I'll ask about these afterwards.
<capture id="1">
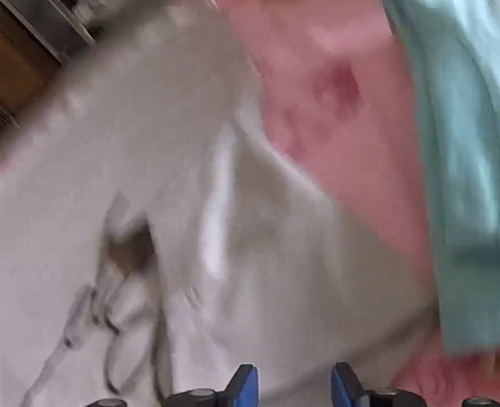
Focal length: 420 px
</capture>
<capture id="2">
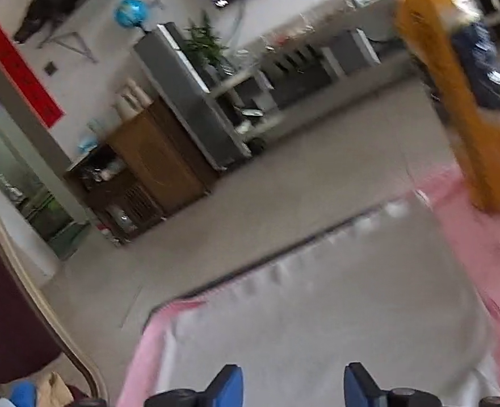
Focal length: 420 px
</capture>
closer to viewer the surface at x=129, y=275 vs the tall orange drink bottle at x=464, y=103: The tall orange drink bottle at x=464, y=103.
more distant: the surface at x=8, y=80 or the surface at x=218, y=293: The surface at x=8, y=80.
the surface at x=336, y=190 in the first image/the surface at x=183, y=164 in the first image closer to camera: The surface at x=336, y=190 in the first image.
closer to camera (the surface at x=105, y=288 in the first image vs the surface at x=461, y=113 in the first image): The surface at x=461, y=113 in the first image.
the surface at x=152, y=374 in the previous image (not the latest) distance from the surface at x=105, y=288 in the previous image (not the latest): 3.3 in.
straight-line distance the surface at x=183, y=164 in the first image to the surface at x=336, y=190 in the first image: 5.0 in.
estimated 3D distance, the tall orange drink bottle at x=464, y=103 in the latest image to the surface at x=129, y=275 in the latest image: 82.3 in.
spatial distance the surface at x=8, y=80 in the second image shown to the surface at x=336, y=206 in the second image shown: 102.4 in.
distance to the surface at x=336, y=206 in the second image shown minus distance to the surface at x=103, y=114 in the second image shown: -43.7 in.
